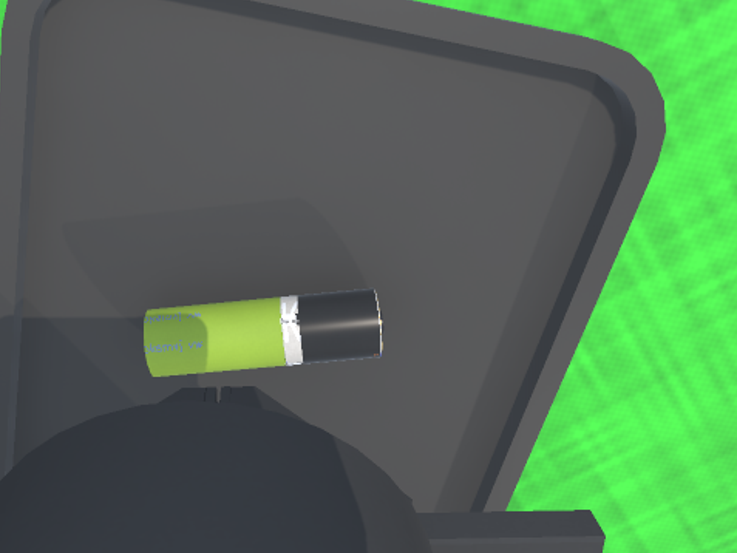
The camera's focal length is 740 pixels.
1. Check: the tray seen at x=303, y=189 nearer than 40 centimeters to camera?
Yep
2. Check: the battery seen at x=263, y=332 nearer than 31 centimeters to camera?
Yep
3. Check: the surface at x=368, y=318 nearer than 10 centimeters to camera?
Nope
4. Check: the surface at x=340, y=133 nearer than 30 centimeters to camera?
Yep
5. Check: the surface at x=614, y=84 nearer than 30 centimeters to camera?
Yep
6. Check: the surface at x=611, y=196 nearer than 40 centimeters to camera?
Yep
